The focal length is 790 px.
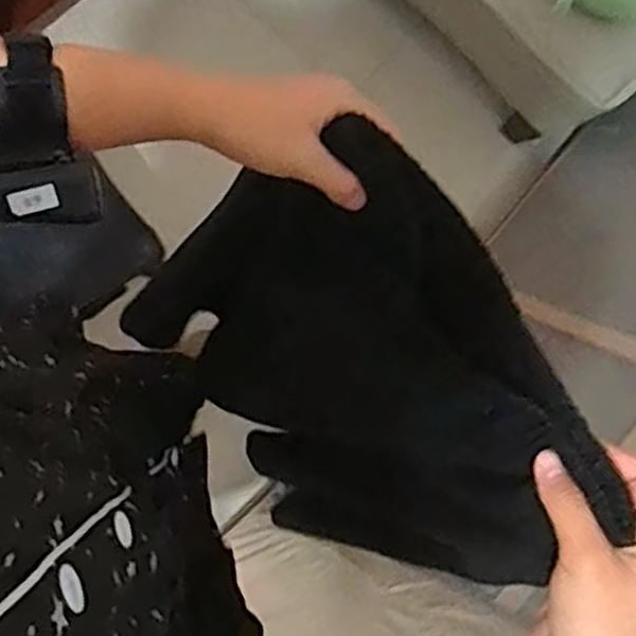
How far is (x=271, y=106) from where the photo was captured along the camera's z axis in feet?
1.40

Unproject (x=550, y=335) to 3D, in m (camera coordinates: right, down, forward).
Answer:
(0.330, 0.023, 1.132)

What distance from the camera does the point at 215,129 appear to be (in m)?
0.42

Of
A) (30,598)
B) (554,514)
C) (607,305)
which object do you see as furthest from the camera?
(607,305)

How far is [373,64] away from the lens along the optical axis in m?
1.49

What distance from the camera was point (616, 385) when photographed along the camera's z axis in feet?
3.49

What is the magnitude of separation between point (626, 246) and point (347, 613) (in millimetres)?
696

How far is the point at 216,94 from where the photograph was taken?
1.375ft

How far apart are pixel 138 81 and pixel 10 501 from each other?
232mm

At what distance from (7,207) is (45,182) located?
0.02 meters

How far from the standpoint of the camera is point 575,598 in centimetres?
39.0

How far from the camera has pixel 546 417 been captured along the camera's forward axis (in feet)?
1.44

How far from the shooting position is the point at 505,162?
1.48 meters

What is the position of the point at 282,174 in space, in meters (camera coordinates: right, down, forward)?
(-0.020, -0.082, 0.442)

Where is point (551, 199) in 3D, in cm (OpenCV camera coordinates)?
(41.2, -21.1, 138.9)

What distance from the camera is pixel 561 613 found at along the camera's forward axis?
0.39 m

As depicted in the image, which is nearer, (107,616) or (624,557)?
(107,616)

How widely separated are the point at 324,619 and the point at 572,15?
92.4cm

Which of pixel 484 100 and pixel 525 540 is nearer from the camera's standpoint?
pixel 525 540

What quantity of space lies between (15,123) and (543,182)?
1.17 m

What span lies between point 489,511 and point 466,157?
3.688 ft

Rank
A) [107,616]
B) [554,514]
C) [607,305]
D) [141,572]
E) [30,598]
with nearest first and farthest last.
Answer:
[30,598]
[107,616]
[141,572]
[554,514]
[607,305]
